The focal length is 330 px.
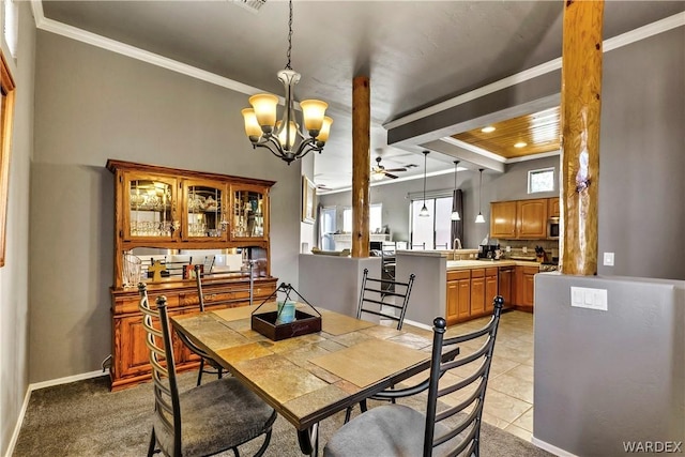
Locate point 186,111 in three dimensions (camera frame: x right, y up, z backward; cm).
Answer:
(-165, 124, -355)

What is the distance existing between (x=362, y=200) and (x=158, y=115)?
89.8 inches

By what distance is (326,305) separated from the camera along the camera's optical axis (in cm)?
405

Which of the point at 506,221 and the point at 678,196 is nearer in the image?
the point at 678,196

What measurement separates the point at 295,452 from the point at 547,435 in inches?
61.1

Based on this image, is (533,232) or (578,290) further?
(533,232)

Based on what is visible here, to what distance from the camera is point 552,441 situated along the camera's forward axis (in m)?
2.05

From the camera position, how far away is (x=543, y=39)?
9.71ft

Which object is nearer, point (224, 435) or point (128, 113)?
point (224, 435)

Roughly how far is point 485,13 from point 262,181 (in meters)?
2.55

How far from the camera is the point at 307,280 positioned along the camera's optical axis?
4285 millimetres

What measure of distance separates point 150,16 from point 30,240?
6.74ft

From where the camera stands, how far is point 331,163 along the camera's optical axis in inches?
304

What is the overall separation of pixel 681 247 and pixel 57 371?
17.0ft

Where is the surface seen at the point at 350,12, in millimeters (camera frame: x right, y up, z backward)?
(64, 1725, -2670)

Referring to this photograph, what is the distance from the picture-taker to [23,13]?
90.8 inches

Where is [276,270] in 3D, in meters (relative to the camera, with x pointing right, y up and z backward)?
(-0.83, -0.52, -4.20)

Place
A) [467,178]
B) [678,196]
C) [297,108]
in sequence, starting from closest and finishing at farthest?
[678,196] → [297,108] → [467,178]

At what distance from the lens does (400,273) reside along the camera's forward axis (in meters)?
5.05

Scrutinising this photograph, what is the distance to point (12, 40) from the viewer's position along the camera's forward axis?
80.2 inches

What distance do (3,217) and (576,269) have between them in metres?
3.27

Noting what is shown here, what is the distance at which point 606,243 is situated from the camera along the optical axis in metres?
2.96

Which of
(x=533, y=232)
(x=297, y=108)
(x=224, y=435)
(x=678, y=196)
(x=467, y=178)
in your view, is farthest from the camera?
(x=467, y=178)
